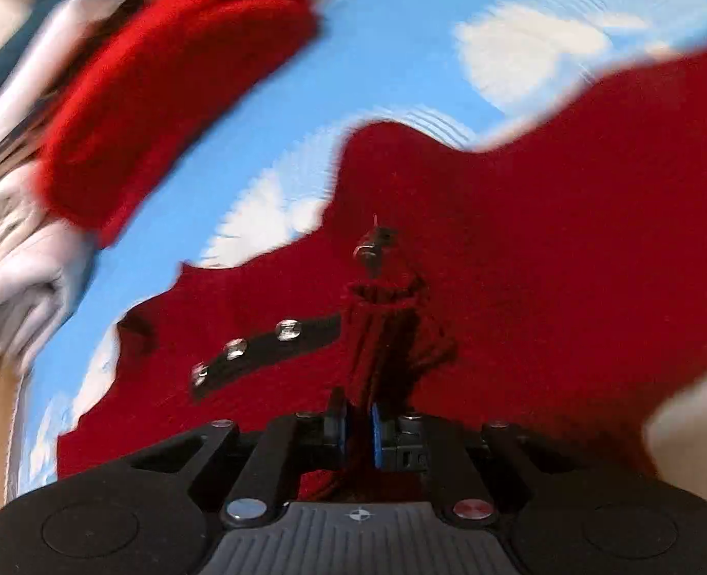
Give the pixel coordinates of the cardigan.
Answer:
(544, 249)

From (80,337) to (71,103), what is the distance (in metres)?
0.38

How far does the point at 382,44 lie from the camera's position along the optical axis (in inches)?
13.49

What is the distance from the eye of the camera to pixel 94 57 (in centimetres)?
46.1

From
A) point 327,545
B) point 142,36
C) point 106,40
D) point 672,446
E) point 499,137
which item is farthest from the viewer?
point 106,40

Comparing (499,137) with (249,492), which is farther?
(499,137)

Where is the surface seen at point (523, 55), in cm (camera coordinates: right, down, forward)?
(11.7, -16.4, 21.2)

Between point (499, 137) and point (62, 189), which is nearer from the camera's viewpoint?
point (499, 137)

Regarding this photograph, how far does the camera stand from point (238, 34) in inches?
18.65

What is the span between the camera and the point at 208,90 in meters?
0.53

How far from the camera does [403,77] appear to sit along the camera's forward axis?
0.28 metres

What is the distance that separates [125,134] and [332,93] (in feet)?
1.31

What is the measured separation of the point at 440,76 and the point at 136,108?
0.49m

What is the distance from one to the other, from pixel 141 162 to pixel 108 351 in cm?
35.8

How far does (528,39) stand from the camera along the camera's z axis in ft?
0.71

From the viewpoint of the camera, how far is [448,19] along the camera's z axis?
298 millimetres

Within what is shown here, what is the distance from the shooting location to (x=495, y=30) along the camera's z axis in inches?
9.68

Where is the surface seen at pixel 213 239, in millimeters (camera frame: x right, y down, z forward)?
(-125, -43, 325)
